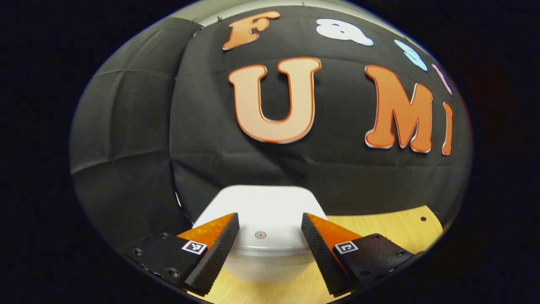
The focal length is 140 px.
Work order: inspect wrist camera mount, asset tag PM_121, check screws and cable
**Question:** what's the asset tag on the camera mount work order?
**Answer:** PM_121

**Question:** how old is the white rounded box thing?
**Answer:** can't tell from a photo

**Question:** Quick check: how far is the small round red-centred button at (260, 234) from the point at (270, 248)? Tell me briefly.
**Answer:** ~3.0 centimetres

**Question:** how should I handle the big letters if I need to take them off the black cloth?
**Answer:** Peel each one off slowly from an edge so it doesn't bend or tear.

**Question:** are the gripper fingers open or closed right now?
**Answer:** open

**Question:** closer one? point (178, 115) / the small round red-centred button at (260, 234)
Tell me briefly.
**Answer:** Closer: the small round red-centred button at (260, 234)

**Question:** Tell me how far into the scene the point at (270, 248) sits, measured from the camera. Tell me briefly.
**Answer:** It's about 13.3 centimetres away.

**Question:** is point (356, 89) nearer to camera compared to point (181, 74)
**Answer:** yep

